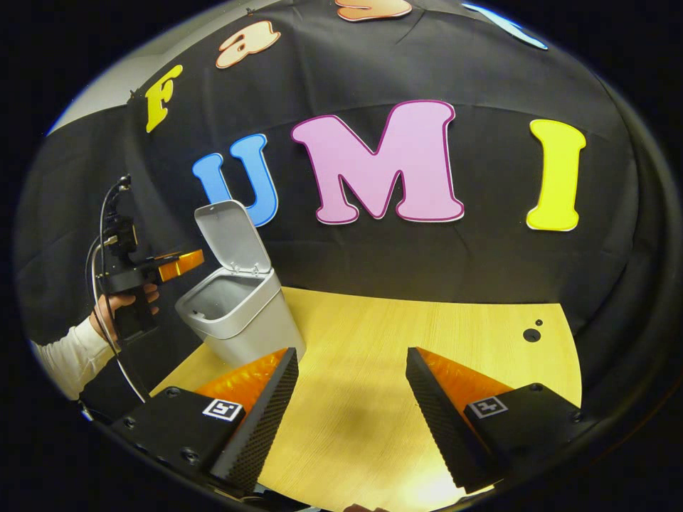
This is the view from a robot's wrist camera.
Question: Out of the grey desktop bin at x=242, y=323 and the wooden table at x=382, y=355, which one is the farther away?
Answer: wooden table

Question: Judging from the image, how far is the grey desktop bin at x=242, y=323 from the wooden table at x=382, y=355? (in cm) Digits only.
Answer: 35.9

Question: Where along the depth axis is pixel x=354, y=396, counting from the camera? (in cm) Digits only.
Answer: 43.2

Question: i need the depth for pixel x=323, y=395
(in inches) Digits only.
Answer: 17.7

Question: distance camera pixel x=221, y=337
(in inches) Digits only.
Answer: 14.8

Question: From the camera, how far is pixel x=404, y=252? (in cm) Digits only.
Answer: 57.8

